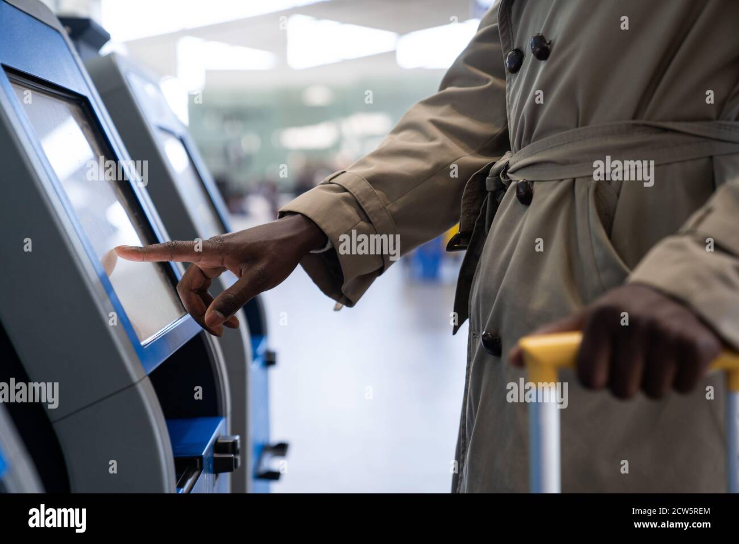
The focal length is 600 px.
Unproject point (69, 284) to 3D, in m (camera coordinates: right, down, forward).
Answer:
(-0.36, 0.02, 0.72)

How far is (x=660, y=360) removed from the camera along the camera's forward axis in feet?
1.42

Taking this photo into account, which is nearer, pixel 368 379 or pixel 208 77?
pixel 368 379

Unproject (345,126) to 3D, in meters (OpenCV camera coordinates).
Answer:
(-0.64, -3.93, 16.12)

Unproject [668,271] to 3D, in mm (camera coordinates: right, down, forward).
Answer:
(232, 0, 463)

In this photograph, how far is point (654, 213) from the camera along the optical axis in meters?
0.74

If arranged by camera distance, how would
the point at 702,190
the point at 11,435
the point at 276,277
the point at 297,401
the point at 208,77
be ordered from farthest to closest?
the point at 208,77 → the point at 297,401 → the point at 276,277 → the point at 702,190 → the point at 11,435

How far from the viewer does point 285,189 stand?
16.0 meters

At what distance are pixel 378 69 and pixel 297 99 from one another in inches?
122

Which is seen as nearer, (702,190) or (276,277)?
(702,190)

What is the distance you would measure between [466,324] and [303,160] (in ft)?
40.0

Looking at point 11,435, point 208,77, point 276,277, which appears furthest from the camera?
point 208,77

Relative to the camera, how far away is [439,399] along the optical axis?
130 inches

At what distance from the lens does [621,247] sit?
750mm

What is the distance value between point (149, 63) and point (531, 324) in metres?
14.3

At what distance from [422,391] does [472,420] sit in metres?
2.54

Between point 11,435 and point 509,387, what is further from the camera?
point 509,387

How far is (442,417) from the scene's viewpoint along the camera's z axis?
308cm

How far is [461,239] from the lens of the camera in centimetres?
106

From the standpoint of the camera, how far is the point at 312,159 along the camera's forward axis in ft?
53.8

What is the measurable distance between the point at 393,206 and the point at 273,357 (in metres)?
0.96

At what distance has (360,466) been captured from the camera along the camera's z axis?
261 cm
